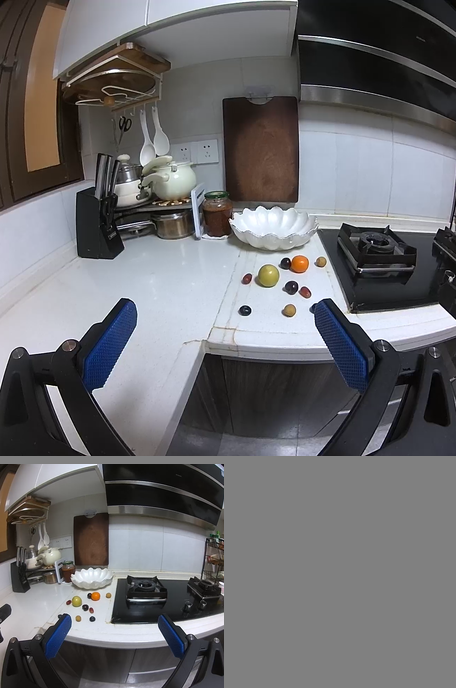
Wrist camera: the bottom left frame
the fruits at [76, 601] range from camera - 44.3 centimetres.
pixel [134, 599] z distance from camera - 48.0 centimetres.
the black gas hob at [165, 596] depth value - 46.4 centimetres.
measured depth of pixel [126, 634] - 30.5 centimetres.
depth reading for pixel [112, 633] - 31.2 centimetres.
foreground pick, pixel [130, 616] vs pixel [48, 509] - Pixel [130, 616].
pixel [155, 613] camera depth - 38.2 centimetres.
